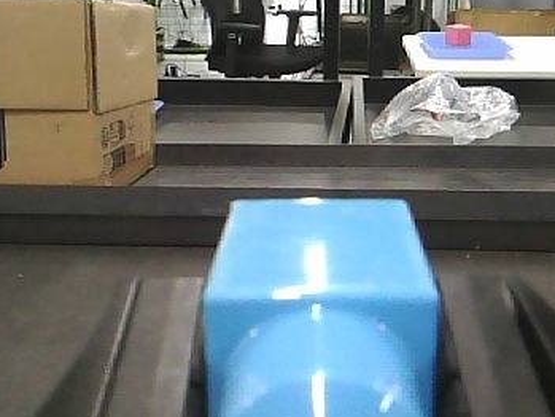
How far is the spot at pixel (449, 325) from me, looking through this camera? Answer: 95 mm.
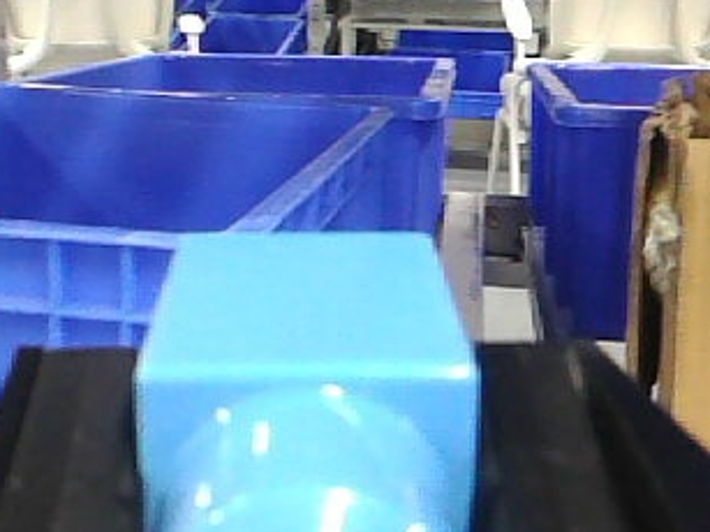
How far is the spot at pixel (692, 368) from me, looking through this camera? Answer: 493 mm.
